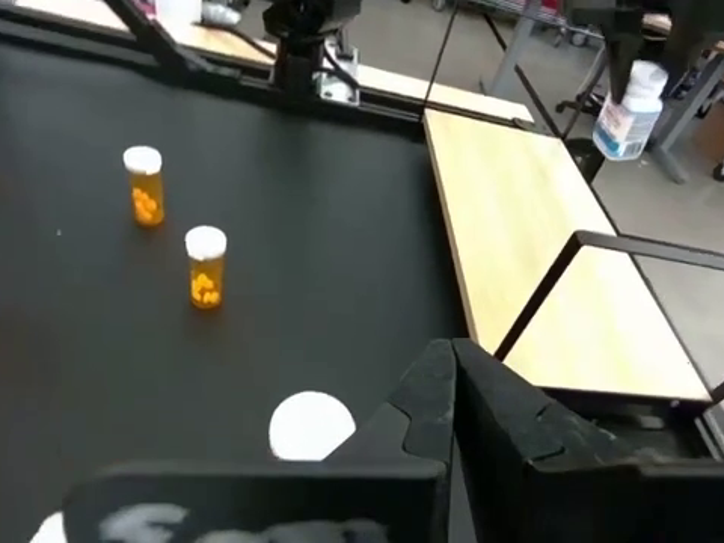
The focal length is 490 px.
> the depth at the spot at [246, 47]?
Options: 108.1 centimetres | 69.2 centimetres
69.2 centimetres
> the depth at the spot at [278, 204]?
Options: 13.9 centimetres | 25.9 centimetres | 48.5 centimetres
48.5 centimetres
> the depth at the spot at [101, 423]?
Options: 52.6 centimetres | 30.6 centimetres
30.6 centimetres
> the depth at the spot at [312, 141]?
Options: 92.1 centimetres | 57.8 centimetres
57.8 centimetres
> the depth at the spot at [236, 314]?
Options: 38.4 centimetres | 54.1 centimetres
38.4 centimetres
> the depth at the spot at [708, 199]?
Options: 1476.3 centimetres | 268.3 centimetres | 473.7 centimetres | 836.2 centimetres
268.3 centimetres
